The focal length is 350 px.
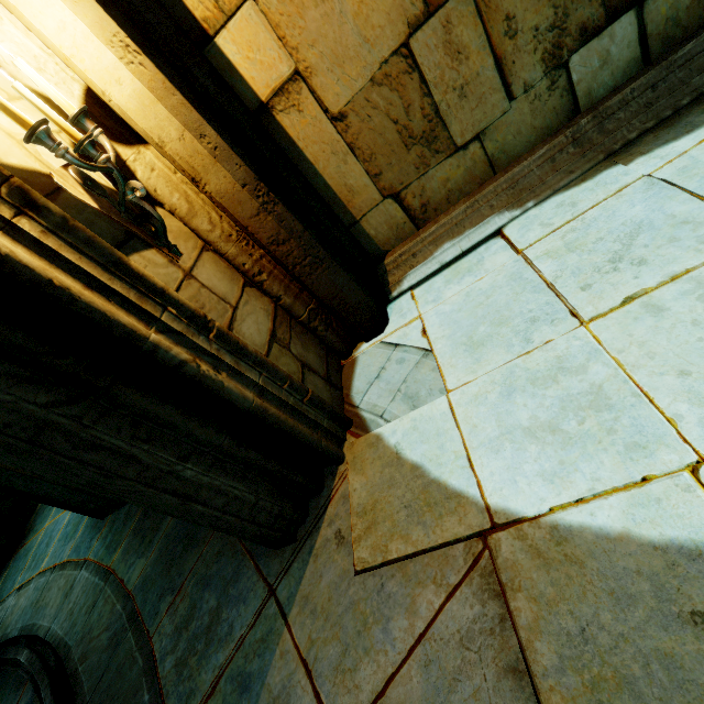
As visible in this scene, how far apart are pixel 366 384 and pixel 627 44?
9.11 feet

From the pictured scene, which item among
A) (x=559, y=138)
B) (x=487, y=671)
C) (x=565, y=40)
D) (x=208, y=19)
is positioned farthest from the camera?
(x=559, y=138)

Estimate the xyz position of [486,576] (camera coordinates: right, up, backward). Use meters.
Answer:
(0.57, -0.96, -1.50)

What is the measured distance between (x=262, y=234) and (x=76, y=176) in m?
0.95

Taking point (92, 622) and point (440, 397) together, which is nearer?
point (440, 397)

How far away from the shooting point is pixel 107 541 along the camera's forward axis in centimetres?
396

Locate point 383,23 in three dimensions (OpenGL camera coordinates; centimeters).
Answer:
(19, 195, -209)

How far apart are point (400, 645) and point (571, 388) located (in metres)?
1.40

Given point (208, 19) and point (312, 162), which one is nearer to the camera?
point (208, 19)

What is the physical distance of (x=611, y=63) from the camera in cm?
229

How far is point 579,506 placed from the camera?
4.59 ft

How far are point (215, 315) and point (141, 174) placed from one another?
87cm

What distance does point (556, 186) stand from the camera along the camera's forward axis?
8.19 feet

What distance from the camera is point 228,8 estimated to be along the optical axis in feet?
6.56

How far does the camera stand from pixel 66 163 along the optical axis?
5.53ft

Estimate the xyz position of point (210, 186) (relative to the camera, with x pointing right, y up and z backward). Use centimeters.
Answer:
(-83, 97, -206)

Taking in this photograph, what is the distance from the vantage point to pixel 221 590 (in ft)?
7.97

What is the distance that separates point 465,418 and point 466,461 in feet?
0.80

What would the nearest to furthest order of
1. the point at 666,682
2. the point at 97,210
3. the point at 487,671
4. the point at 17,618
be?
the point at 666,682
the point at 487,671
the point at 97,210
the point at 17,618

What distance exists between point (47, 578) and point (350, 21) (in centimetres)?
657

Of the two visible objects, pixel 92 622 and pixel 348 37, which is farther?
pixel 92 622

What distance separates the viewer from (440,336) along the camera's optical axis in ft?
8.11

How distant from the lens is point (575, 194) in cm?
240
